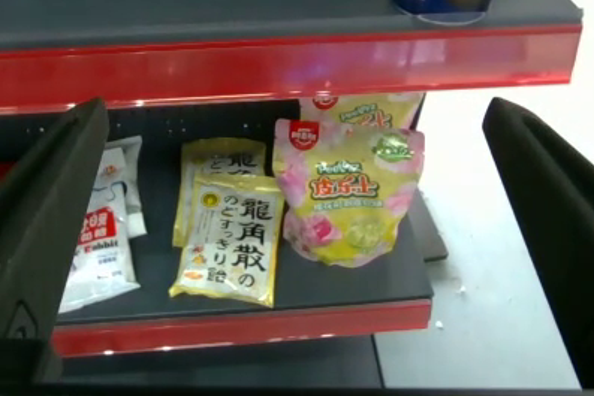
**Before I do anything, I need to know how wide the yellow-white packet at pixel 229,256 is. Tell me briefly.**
The yellow-white packet at pixel 229,256 is roughly 4.9 inches across.

